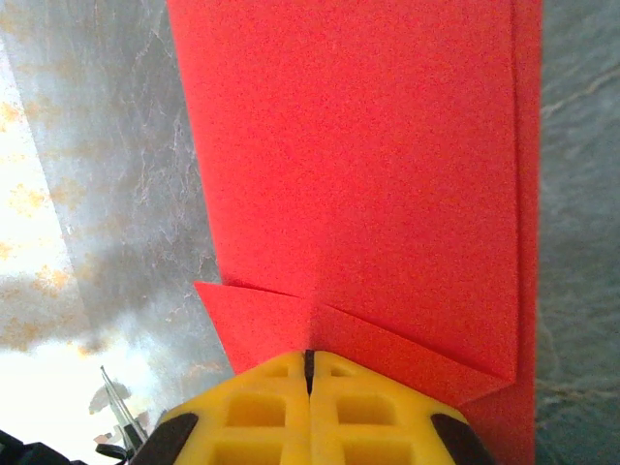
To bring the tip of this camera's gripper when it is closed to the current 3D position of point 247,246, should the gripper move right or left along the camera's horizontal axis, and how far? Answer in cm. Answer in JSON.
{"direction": "left", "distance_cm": 1.9}

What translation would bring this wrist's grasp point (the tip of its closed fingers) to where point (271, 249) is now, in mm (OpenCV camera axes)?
(-11, -30, 4)

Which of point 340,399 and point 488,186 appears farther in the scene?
point 340,399

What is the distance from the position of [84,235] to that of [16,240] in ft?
1.072

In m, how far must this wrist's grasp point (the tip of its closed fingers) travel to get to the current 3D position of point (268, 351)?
0.023

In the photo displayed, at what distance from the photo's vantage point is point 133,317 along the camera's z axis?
0.286 m

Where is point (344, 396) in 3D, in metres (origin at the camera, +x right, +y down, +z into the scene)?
(0.006, 0.032, 0.071)

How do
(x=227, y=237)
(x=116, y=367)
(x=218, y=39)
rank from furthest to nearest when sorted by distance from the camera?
(x=116, y=367) → (x=227, y=237) → (x=218, y=39)

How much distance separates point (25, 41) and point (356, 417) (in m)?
0.459

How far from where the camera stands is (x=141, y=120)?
0.508 ft

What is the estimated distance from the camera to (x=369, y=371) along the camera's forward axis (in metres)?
0.079

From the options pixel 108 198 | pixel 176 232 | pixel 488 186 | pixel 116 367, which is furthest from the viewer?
pixel 116 367

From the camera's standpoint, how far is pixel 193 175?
0.416 ft

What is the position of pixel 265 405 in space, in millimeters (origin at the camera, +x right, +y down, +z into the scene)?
(-9, 34, 72)

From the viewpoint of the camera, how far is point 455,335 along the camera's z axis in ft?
0.200

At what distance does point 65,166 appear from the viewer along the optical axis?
368 millimetres

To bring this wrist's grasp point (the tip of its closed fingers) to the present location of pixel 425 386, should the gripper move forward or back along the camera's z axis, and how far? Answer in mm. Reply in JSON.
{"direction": "back", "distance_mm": 25}

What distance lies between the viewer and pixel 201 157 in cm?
11.4

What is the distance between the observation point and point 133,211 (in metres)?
0.203

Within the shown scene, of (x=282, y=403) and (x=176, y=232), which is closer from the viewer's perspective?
(x=282, y=403)

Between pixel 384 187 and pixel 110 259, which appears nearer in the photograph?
pixel 384 187

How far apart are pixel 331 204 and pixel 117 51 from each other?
0.448 ft

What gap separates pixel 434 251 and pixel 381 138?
0.80 inches

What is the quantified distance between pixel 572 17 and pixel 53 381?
2.699 ft

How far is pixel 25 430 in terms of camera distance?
629 millimetres

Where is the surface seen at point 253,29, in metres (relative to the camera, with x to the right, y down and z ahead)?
(-0.013, -0.043, 0.080)

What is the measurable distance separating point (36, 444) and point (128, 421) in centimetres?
42.7
